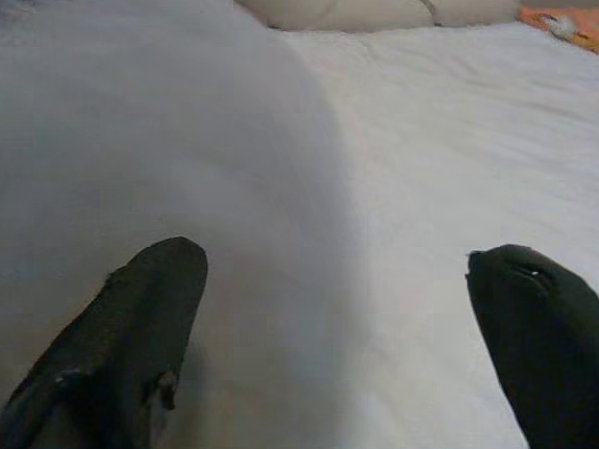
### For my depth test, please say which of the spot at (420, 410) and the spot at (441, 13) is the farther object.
spot at (441, 13)

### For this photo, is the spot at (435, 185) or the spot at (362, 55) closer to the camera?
spot at (435, 185)

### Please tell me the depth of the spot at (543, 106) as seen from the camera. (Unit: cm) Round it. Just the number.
64

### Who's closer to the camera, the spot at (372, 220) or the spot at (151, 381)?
spot at (151, 381)

